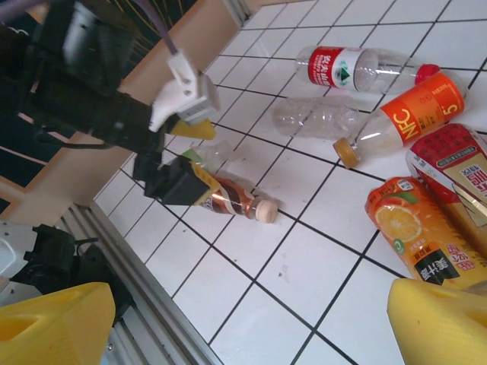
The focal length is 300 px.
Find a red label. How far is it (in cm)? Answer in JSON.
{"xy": [323, 66], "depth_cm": 47.7}
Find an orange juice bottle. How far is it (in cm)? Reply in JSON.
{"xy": [415, 236], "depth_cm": 27.5}
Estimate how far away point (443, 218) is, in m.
0.277
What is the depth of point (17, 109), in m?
0.259
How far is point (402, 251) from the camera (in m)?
0.285
